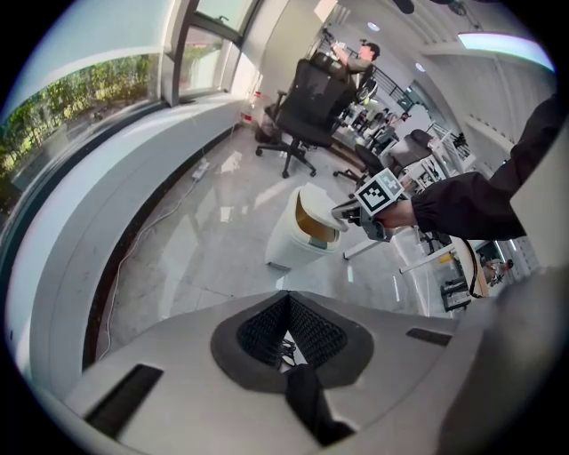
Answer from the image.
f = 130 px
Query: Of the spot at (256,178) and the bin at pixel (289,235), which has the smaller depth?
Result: bin at pixel (289,235)
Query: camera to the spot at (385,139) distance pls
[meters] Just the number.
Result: 3.063
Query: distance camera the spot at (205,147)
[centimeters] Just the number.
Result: 90.9
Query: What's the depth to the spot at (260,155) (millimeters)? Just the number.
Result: 1226
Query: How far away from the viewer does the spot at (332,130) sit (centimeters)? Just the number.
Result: 108.5
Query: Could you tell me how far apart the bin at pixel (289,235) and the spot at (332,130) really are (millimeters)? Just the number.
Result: 1234
